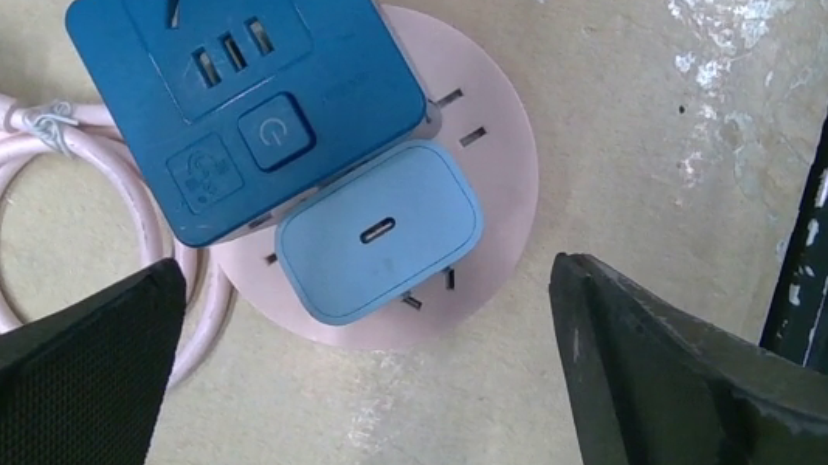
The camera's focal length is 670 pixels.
Does the blue cube socket seen at (241, 53) need moving right or left to be centred horizontally in the frame? Right
In the picture, would the blue cube socket seen at (241, 53) be moved right or left to get to the round pink socket seen at (487, 138)? Right
is the blue cube socket seen at (241, 53) left or right of the light blue charger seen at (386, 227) in this picture? Left
In screen terms, is the blue cube socket seen at (241, 53) up or down from the light blue charger? Up
